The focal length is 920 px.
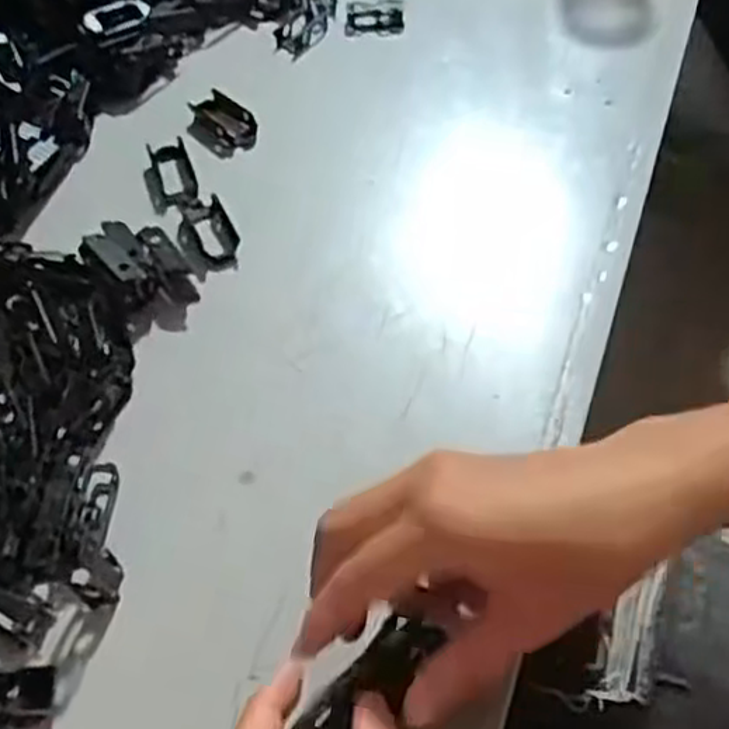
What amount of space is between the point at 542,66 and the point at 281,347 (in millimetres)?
290

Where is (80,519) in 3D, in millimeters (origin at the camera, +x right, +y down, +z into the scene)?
(-120, 65, 396)

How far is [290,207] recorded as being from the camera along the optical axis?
532 millimetres

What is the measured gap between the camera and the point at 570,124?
0.57 m

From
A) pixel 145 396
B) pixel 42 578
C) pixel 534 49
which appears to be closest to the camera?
pixel 42 578

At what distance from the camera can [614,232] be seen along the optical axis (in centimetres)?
50.2

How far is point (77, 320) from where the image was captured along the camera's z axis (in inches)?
18.27

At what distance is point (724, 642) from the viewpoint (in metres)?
0.47

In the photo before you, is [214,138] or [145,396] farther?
[214,138]

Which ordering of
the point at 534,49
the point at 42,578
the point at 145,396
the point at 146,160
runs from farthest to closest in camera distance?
the point at 534,49 > the point at 146,160 > the point at 145,396 > the point at 42,578

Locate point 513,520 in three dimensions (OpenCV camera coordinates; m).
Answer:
(0.048, 0.050, 0.303)

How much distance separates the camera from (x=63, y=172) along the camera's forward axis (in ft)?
1.79

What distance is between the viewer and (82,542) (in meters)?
0.39

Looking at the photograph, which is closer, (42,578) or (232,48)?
(42,578)

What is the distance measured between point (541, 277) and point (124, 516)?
243 mm

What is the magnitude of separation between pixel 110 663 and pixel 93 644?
11mm

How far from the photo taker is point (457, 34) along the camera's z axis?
0.63m

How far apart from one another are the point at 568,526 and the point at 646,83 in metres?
0.36

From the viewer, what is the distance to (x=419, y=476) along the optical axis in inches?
12.45

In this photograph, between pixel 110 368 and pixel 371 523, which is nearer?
pixel 371 523

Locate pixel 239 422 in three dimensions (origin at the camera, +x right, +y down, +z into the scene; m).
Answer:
(-0.059, 0.027, 0.436)

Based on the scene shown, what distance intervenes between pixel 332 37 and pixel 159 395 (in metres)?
0.32

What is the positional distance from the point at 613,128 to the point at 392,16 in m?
0.18
